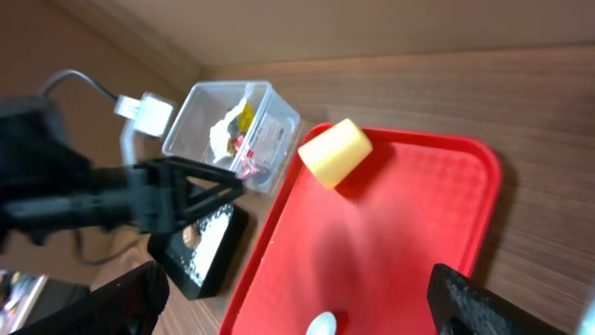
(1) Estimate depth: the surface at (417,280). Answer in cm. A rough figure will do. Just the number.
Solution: 33
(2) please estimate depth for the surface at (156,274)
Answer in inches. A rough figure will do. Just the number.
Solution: 4
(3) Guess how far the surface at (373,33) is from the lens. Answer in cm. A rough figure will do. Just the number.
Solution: 45
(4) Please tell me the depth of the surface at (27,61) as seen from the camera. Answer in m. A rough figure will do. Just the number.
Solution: 0.73
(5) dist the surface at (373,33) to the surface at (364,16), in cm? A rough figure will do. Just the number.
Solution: 3
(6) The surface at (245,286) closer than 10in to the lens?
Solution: no
